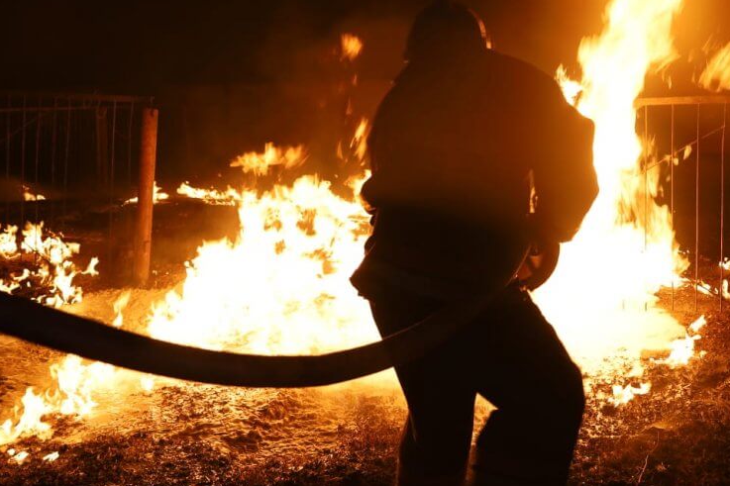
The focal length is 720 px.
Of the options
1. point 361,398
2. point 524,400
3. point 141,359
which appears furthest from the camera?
point 361,398

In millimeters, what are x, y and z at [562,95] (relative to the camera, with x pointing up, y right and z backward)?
(563, 753, -2683)

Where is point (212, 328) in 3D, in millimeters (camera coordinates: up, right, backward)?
(-712, -1281, -6130)

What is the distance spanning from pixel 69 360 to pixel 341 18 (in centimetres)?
1459

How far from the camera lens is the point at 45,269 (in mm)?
8199

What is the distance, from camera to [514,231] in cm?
262

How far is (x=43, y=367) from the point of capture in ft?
18.7

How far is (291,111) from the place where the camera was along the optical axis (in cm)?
1690

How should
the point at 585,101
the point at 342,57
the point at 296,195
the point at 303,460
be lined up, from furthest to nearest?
the point at 342,57 > the point at 296,195 > the point at 585,101 > the point at 303,460

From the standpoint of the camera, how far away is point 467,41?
261 centimetres

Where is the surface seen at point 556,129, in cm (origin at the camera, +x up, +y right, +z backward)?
(42, 71, -262)

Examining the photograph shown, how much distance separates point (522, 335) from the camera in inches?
101

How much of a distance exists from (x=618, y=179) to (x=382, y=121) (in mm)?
5204

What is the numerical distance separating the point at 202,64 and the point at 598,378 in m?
17.9

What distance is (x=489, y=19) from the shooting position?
1622cm

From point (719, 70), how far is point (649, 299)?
26.9 feet

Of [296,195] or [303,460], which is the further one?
[296,195]

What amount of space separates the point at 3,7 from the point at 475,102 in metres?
24.9

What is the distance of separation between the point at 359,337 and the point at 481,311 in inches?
140

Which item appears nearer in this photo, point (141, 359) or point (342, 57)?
point (141, 359)

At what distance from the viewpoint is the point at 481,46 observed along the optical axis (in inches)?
104

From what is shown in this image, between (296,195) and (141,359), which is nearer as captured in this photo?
(141,359)

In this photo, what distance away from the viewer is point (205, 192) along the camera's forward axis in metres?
14.1
